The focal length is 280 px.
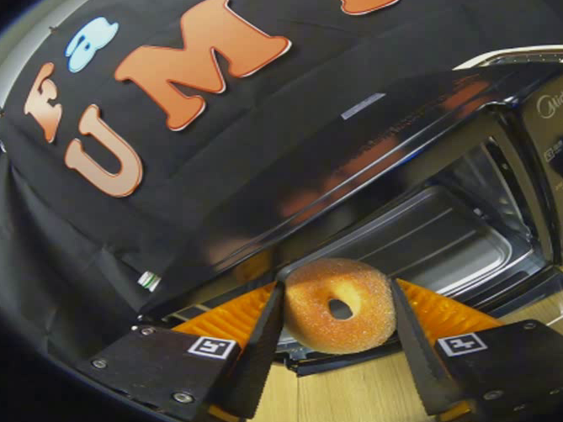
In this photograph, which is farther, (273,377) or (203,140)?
(203,140)

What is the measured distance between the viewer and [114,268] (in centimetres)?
89.0

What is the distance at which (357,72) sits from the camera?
1.650 ft

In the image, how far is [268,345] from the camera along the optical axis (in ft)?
0.36

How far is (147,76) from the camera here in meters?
0.56

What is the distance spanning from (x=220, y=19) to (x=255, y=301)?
654mm

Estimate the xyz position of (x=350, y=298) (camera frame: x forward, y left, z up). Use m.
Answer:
(0.133, -0.034, -0.053)

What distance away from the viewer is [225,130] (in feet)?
2.01

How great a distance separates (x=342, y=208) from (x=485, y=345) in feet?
0.27

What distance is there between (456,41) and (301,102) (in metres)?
0.41

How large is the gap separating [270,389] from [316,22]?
746 mm

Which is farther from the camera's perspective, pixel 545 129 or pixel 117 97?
pixel 117 97

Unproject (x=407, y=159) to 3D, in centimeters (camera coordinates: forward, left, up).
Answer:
(9.8, -4.9, 2.3)

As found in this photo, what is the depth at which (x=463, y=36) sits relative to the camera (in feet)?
1.31

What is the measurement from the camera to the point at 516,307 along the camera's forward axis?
0.451 feet

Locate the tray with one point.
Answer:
[423,245]

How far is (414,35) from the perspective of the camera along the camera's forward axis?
1.412ft

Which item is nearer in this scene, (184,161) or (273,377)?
(273,377)
